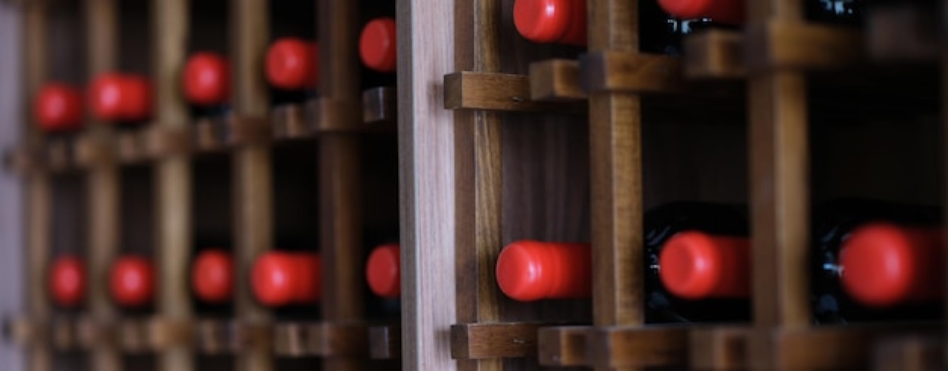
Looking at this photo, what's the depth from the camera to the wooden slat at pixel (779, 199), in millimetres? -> Approximately 910 millimetres.
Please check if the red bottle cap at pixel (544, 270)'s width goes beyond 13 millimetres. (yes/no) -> Yes.
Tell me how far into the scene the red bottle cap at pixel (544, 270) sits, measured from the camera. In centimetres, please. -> Approximately 104.4 centimetres.
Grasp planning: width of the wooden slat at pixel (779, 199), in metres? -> Approximately 0.024 metres.
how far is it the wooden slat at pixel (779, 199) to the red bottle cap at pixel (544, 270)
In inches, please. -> Approximately 6.7 inches.
